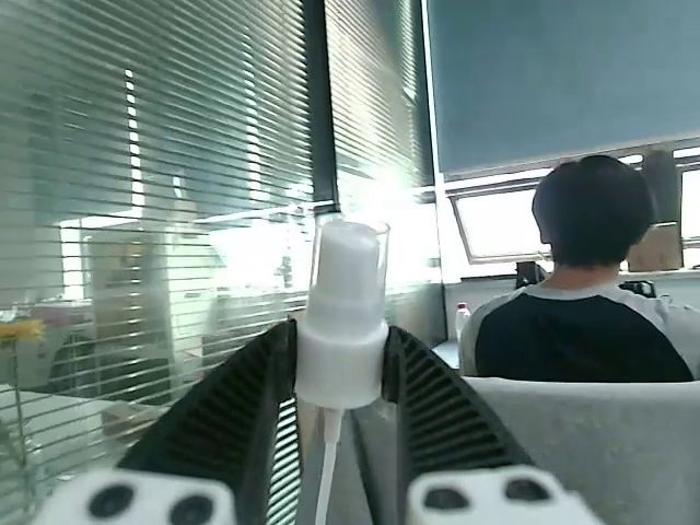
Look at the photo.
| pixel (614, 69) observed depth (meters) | 1.60 |
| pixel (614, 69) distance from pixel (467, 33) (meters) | 0.51 |
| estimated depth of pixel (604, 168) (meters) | 0.81 |
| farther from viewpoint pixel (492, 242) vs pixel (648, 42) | pixel (492, 242) |
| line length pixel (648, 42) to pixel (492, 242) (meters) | 0.84 |
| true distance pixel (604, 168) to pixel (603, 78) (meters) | 1.00 |
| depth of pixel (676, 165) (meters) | 1.61 |
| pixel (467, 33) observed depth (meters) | 1.78 |
